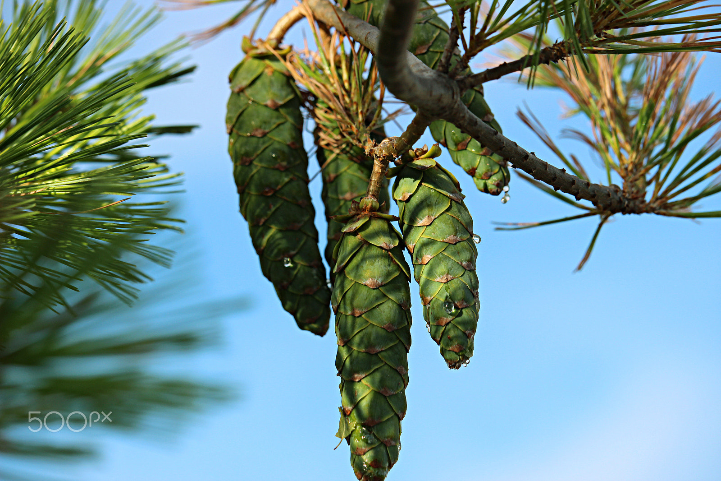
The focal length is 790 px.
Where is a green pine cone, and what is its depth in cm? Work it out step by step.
Position in the image: (277, 183)
Opposite edges: (245, 38), (310, 330)
Apparent span = √((310 − 245)² + (330 − 38)²) = 299 px
Physical span ≈ 12.5 cm
Depth = focal length × physical span ÷ apparent span = 790 × 12.5 ÷ 299 = 33.0 cm
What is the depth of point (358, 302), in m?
0.276
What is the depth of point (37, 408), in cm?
18.7
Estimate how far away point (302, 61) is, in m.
0.337
